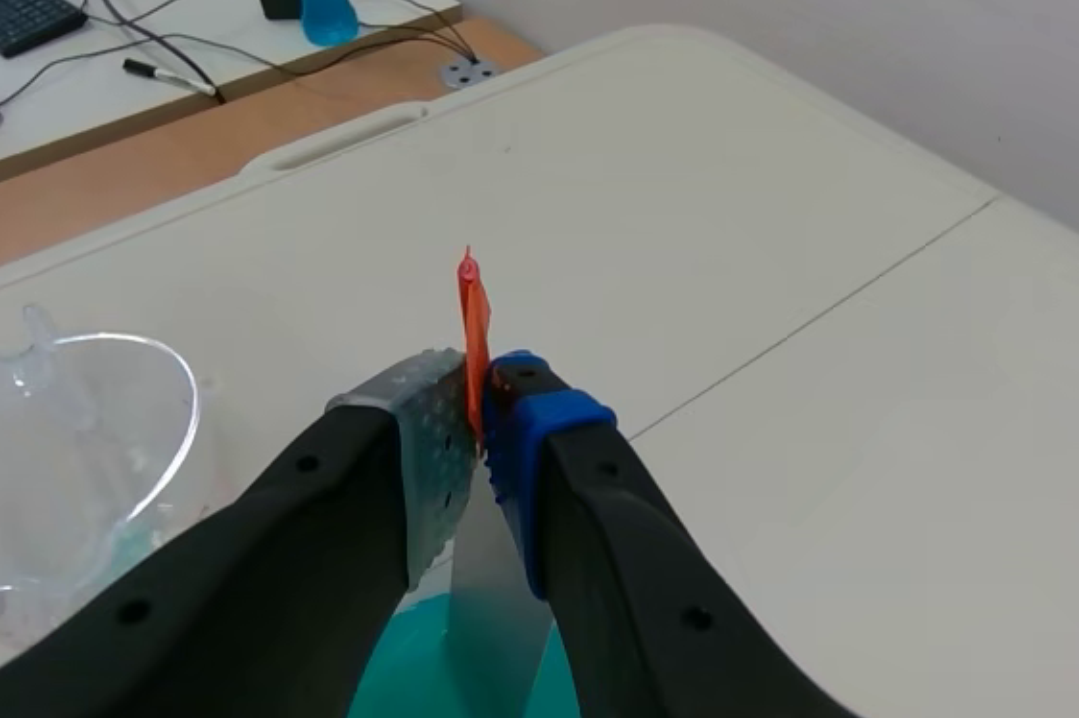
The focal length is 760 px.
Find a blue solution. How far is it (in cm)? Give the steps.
Pixel: (331, 22)
Edges: (301, 6), (349, 4)
Size in pixels = sqrt((349 - 301)^2 + (6 - 4)^2) = 48 px
Actual size: about 5.7 cm
Distance = focal length * actual size / size in pixels = 760 * 5.7 / 48 = 90.2 cm
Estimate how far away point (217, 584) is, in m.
0.067
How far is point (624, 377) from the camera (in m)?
0.341
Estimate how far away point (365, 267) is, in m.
0.382
